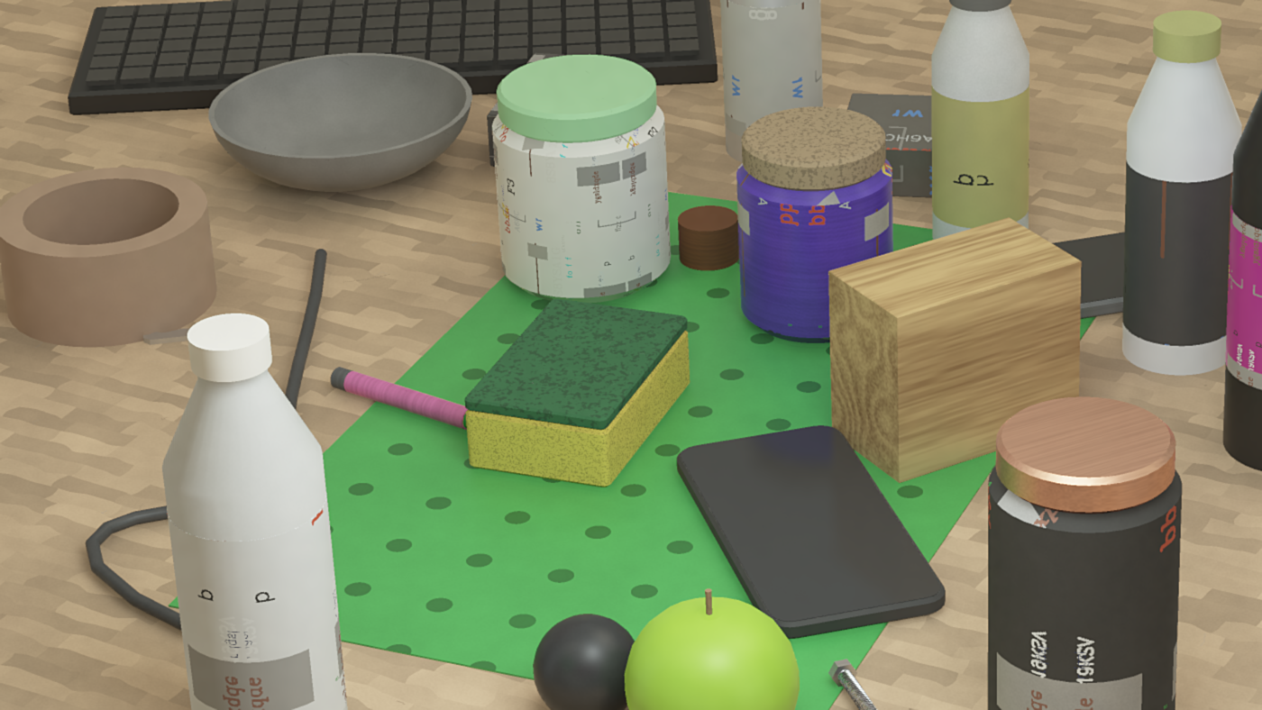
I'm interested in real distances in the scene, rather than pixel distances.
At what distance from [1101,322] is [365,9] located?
0.552 m

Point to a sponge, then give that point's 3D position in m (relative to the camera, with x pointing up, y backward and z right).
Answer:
(578, 392), at (-0.016, -1.537, -0.023)

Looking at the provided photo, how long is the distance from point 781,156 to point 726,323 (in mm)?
100

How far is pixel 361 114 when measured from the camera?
1890 mm

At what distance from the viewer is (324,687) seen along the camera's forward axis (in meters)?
1.340

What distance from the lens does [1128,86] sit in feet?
6.236

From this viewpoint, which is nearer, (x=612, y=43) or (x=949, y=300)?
(x=949, y=300)

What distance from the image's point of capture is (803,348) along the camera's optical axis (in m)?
1.642

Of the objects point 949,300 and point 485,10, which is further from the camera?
point 485,10

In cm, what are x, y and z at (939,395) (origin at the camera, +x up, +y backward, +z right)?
(-1.7, -151.5, 13.4)

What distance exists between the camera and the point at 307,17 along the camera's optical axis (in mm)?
1999

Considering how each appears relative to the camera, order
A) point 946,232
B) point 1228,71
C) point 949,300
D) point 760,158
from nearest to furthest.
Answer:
point 949,300
point 760,158
point 946,232
point 1228,71

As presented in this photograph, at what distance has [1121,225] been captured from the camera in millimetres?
1746

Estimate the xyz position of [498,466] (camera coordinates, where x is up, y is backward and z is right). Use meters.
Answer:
(-0.049, -1.546, -0.058)

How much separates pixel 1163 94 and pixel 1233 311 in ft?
0.363

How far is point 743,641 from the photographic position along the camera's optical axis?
51.52 inches

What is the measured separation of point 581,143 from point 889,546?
0.967 ft

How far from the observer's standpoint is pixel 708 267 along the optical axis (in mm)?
1718
